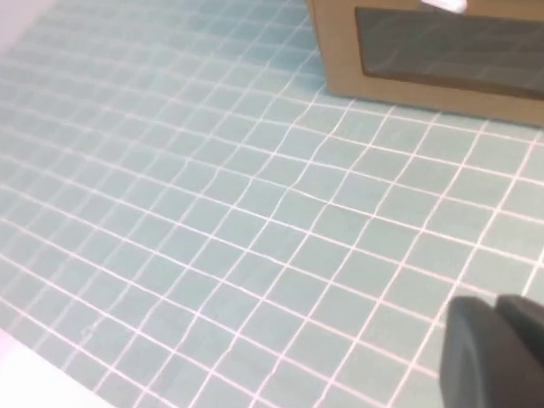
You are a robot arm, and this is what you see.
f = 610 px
In the actual world, the spot at pixel <0, 205> is how far from the spot at pixel <536, 158>?
60.7cm
Checking: how far is the spot at pixel <192, 294> from my camera right now?
57.1cm
Identify whichever of the spot at pixel <536, 158> and the spot at pixel <223, 121> lies farther from the camera.
The spot at pixel <223, 121>
Please estimate how far the spot at pixel <196, 71> lies from the spot at pixel <525, 87>.
42.1cm
